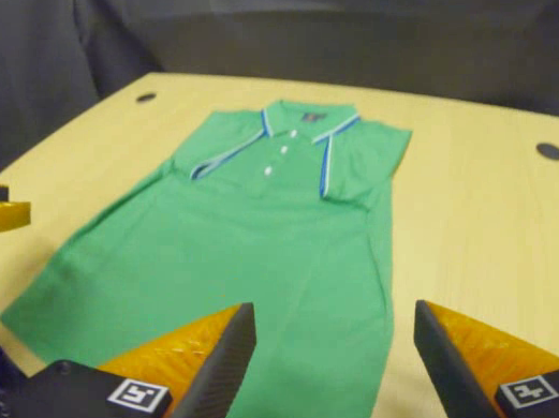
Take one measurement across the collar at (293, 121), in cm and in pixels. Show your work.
Physical span ≈ 16.2 cm
Edge pixels: (261, 119), (352, 125)
Span in pixels = sqrt((352 - 261)^2 + (125 - 119)^2) = 91 px
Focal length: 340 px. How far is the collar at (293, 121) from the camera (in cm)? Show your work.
Depth = focal length * physical span / span in pixels = 340 * 16.2 / 91 = 60.5 cm
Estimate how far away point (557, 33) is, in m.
0.476
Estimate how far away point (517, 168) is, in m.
0.454
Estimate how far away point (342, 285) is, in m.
0.311
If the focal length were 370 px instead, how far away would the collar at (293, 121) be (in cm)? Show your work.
Depth = focal length * physical span / span in pixels = 370 * 16.2 / 91 = 65.9 cm
